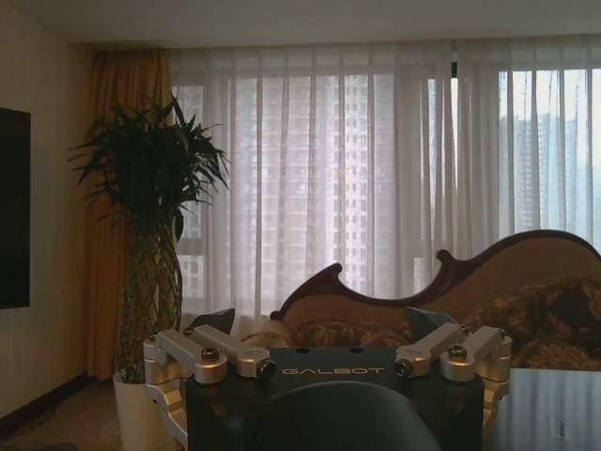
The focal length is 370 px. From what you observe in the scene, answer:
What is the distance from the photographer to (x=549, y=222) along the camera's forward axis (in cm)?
244.1

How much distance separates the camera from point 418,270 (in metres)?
2.49

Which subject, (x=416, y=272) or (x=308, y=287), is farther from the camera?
(x=416, y=272)

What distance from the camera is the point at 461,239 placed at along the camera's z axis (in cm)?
248.1

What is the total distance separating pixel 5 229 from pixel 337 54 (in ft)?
7.21

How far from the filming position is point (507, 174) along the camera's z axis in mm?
2475

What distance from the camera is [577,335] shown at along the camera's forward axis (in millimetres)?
1530

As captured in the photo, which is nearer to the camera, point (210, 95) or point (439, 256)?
point (439, 256)

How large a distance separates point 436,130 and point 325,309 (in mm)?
1478

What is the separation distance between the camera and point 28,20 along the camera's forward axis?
202.3cm

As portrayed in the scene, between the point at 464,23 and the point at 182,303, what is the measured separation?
2.54 meters

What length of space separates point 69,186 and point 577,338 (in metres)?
2.86

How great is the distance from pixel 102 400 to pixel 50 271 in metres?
0.87

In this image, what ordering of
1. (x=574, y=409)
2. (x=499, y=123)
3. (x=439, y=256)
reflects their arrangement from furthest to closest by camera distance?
(x=499, y=123) > (x=439, y=256) > (x=574, y=409)

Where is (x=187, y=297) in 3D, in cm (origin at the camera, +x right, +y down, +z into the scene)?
(-81.4, 47.9, 263.0)

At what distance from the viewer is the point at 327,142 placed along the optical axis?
254.5 centimetres

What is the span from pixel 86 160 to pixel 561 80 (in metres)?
3.22

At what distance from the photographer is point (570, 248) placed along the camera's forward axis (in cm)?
181.2

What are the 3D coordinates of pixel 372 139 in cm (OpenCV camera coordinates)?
(48.2, -61.9, 252.3)

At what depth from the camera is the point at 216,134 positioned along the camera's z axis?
8.428 ft

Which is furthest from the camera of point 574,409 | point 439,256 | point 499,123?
point 499,123

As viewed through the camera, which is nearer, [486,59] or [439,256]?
[439,256]

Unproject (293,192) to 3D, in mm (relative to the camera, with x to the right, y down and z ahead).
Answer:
(-57, -262, 2557)
